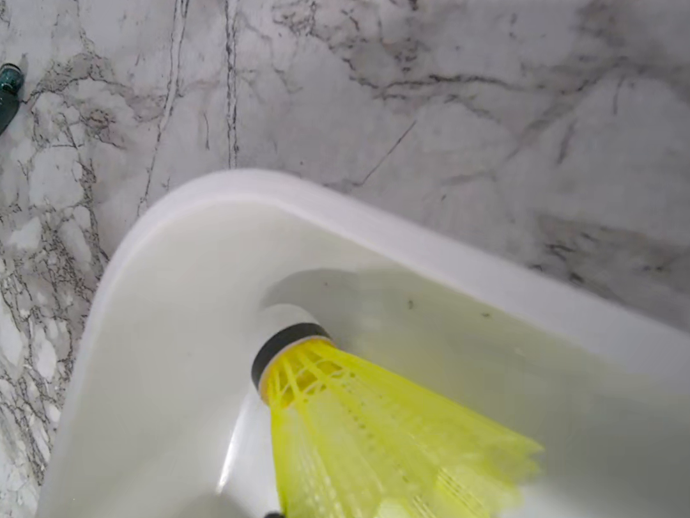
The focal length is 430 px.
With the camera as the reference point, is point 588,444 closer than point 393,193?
Yes

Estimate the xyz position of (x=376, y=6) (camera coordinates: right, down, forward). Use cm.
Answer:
(0.8, -7.4, 14.5)

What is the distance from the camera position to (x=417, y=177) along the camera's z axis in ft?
0.440

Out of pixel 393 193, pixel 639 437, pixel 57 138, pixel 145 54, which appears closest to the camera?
pixel 639 437

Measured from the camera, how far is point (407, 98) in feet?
0.451

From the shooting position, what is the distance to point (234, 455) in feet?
0.504

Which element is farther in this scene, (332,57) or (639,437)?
(332,57)

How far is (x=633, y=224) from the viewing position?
0.110 meters

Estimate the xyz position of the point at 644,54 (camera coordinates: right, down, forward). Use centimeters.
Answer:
(6.7, -4.3, 11.3)

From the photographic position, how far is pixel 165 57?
0.189 meters

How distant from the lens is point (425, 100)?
0.443ft

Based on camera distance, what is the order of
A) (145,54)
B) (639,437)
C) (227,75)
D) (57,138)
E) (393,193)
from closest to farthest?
(639,437)
(393,193)
(227,75)
(145,54)
(57,138)

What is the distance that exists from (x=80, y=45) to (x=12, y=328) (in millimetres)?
161

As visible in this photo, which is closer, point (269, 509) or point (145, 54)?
point (269, 509)

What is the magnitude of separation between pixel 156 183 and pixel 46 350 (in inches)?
4.72

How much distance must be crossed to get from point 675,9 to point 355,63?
7.9 centimetres

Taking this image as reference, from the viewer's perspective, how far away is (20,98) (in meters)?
0.250

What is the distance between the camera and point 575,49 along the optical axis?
0.392 ft

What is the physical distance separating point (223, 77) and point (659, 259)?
15.2 cm

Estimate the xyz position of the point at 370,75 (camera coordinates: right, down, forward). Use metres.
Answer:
(0.007, -0.054, 0.144)

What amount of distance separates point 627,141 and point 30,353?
0.944ft

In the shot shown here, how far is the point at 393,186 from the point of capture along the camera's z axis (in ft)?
0.449

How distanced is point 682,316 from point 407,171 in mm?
73
